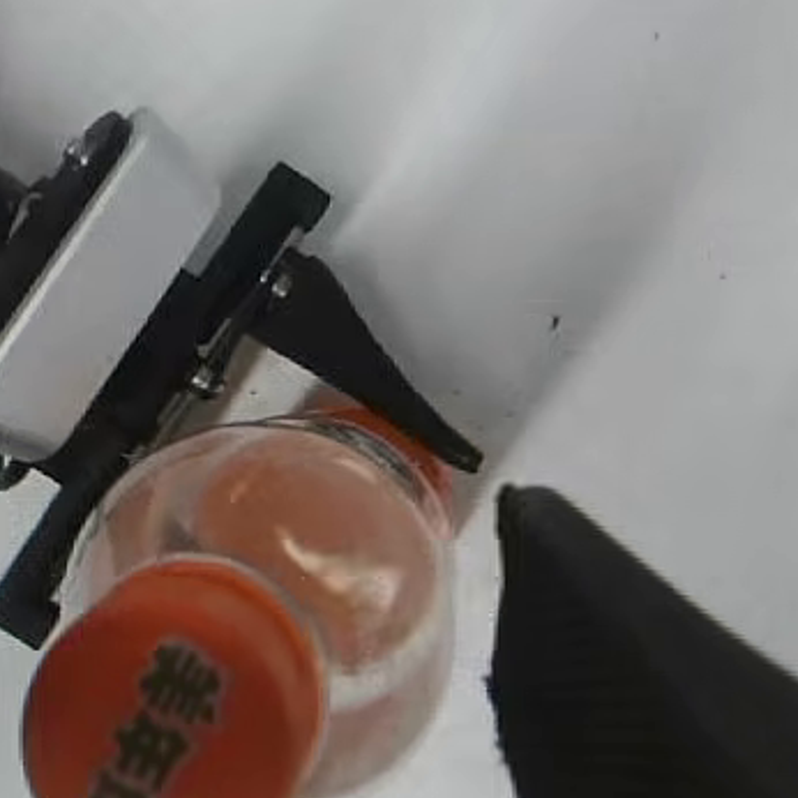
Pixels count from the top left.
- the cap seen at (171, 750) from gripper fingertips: 1.8 centimeters
